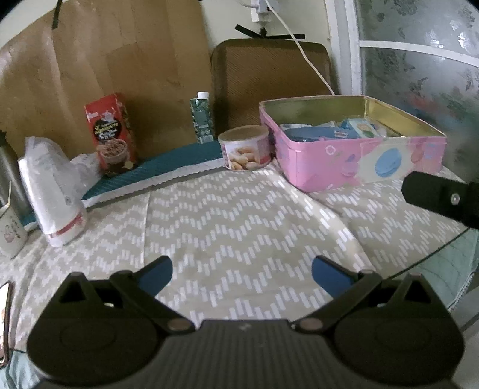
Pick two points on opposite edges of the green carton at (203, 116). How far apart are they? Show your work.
True size ≈ 4.6 cm
Edge pixels: (192, 118), (211, 116)
Apparent size = √((211 − 192)² + (118 − 116)²) = 19 px
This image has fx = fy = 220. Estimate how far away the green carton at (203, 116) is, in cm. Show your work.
Depth = focal length × true size / apparent size = 220 × 4.6 / 19 = 53.3 cm
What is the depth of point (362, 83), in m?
0.58
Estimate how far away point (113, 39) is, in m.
0.38
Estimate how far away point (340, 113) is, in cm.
51.4
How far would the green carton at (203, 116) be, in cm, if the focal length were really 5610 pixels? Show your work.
Depth = focal length × true size / apparent size = 5610 × 4.6 / 19 = 1358.2 cm
